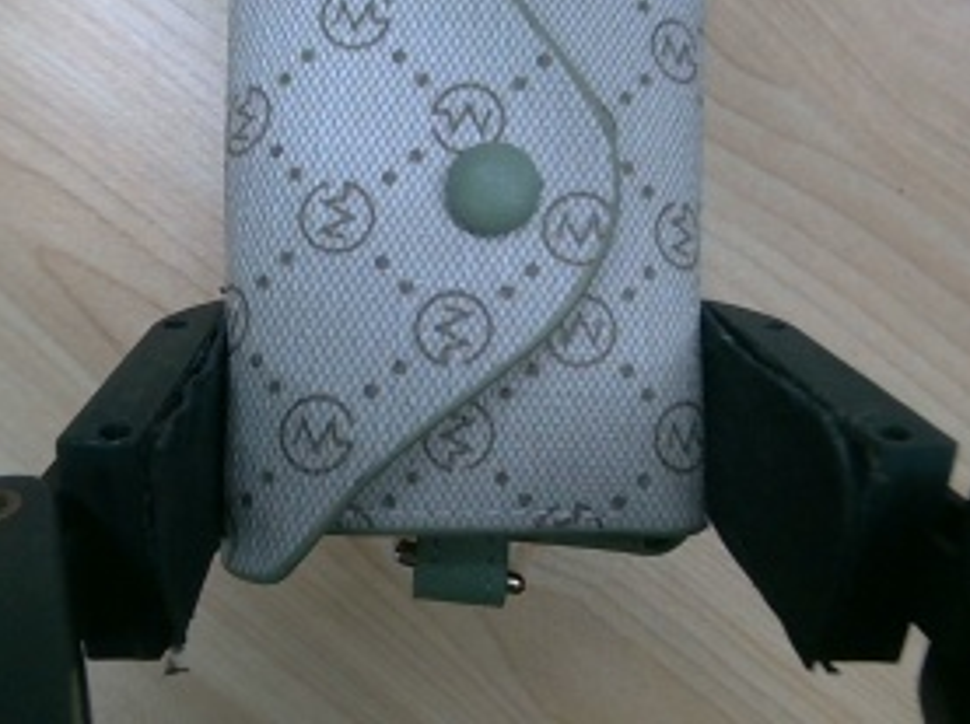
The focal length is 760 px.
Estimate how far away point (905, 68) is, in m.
0.17
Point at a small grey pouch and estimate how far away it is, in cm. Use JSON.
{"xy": [463, 215], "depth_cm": 7.7}
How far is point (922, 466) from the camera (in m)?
0.06
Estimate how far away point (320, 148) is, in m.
0.08
